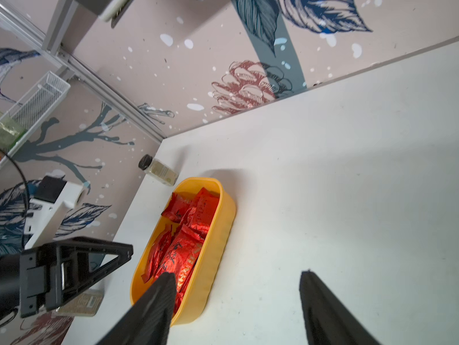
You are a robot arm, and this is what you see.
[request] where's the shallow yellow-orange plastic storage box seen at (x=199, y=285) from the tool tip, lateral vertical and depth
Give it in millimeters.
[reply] To get to the shallow yellow-orange plastic storage box: 60 mm to the left, 208 mm down and 141 mm forward.
